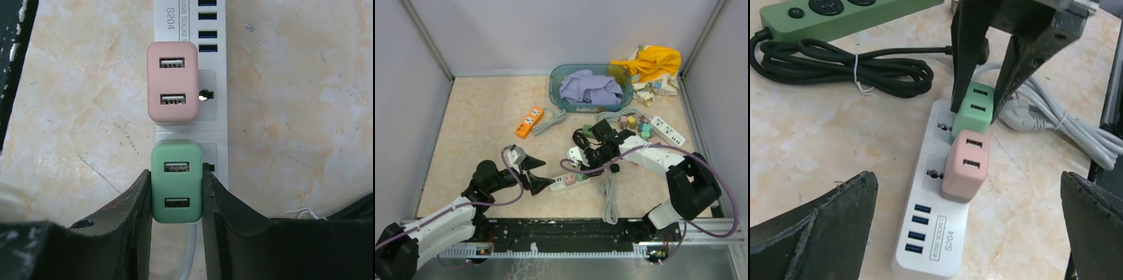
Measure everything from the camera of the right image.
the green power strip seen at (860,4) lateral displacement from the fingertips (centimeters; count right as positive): -12.4
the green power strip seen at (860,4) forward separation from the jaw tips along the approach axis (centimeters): 28.2
